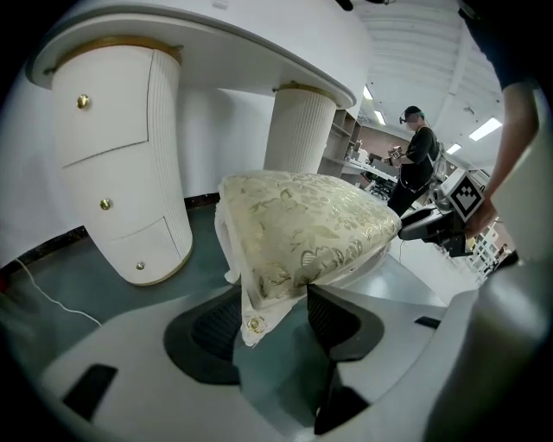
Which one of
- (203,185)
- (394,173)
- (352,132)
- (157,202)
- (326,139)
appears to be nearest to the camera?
(157,202)

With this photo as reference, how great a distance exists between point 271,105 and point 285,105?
0.445m

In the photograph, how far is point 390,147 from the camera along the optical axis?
341.2 cm

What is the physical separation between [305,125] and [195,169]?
25.54 inches

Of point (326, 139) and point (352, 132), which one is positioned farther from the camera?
point (352, 132)

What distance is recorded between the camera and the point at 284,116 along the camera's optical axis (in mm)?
440

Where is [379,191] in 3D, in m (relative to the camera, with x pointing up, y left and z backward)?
(0.946, -3.160, -3.357)

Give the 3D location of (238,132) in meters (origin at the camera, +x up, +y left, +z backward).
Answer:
(0.561, 0.238, -0.707)

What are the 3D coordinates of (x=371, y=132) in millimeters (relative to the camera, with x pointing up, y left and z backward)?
(3305, -3501, -3620)

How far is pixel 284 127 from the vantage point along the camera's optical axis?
1.517ft

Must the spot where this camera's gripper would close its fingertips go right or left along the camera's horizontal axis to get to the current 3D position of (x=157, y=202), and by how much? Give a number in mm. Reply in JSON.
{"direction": "left", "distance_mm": 348}

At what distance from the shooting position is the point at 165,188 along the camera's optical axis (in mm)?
309

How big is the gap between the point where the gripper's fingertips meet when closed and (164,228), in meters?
0.439

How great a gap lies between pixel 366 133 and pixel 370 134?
0.133 metres

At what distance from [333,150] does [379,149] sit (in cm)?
416.7

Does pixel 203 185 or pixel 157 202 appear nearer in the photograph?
pixel 157 202

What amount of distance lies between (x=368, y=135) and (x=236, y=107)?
542.8cm

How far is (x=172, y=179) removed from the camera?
330 millimetres

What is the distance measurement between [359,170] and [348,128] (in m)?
0.547

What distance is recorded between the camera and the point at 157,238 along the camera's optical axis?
33.0 cm

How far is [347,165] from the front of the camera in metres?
1.012

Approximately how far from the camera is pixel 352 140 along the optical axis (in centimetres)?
141.6

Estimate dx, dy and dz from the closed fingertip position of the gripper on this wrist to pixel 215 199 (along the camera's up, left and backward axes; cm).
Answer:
(21.1, 44.4, -76.3)

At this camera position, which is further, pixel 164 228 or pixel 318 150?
pixel 318 150

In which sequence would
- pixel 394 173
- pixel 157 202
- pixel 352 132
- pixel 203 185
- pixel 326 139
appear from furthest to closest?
pixel 394 173, pixel 352 132, pixel 203 185, pixel 326 139, pixel 157 202

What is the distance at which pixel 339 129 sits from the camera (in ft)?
3.651
